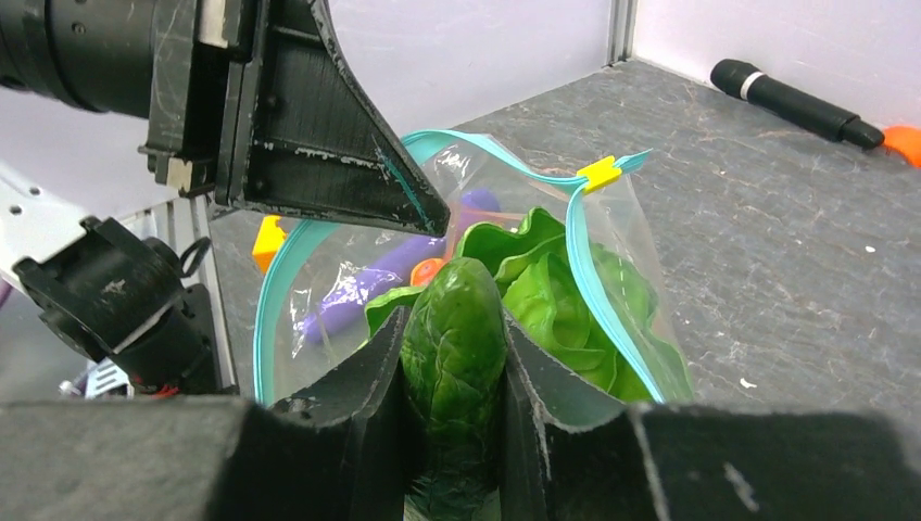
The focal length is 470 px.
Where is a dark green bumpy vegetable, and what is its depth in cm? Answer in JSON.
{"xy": [455, 337], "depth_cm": 8.9}
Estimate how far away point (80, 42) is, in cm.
14.3
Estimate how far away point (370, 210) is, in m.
0.185
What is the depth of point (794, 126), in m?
0.573
